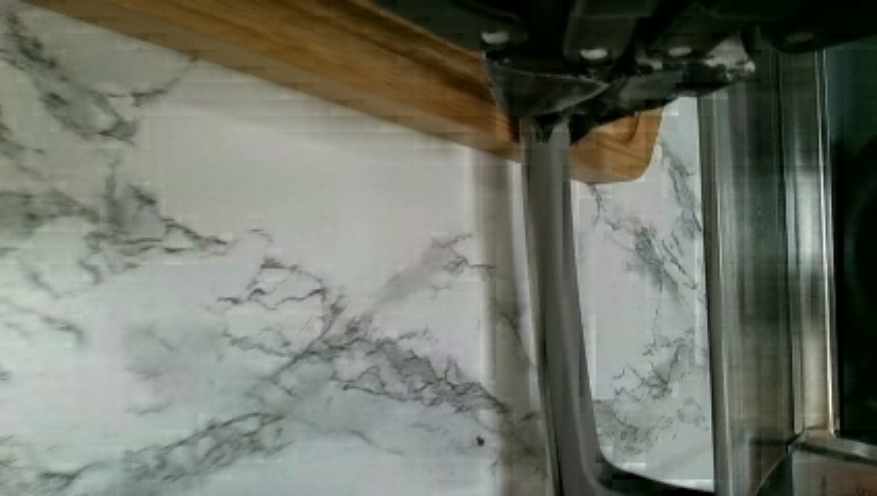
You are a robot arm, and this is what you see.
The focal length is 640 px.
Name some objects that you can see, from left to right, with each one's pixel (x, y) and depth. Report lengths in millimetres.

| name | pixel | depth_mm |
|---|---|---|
| wooden cutting board | [356, 54] | 189 |
| stainless steel stove | [791, 158] | 337 |

